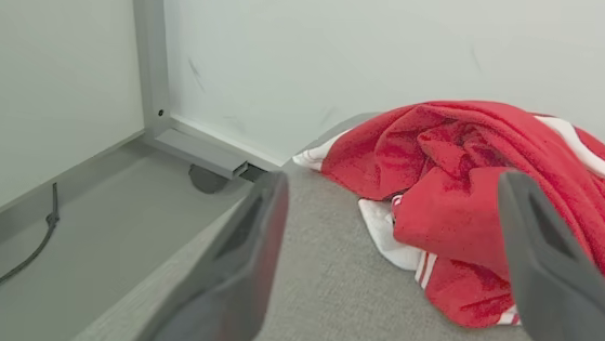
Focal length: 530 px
Prompt: If I'm looking through this camera, how far away is pixel (x=352, y=60)? In cm, please. Answer in JSON.
Response: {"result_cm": 72.1}

Prompt: If I'm looking through this camera, how far away is pixel (x=589, y=236)? In cm, please. Answer in JSON.
Response: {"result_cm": 27.0}

Prompt: If I'm looking through this camera, how far away is pixel (x=481, y=70)? In cm, please. Answer in JSON.
Response: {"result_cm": 63.0}

Prompt: If I'm looking through this camera, how far away is pixel (x=460, y=48)? In cm, please. Answer in JSON.
Response: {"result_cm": 63.1}

Prompt: If I'm looking through this camera, how far away is pixel (x=482, y=161)? In cm, please. Answer in JSON.
Response: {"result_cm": 30.4}

Prompt: If I'm looking through this camera, how far away is pixel (x=24, y=210)? In cm, please. Answer in JSON.
Response: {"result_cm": 88.2}

Prompt: Is it more than 40 centimetres from the camera to pixel (x=176, y=92)? Answer in JSON.
Response: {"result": true}

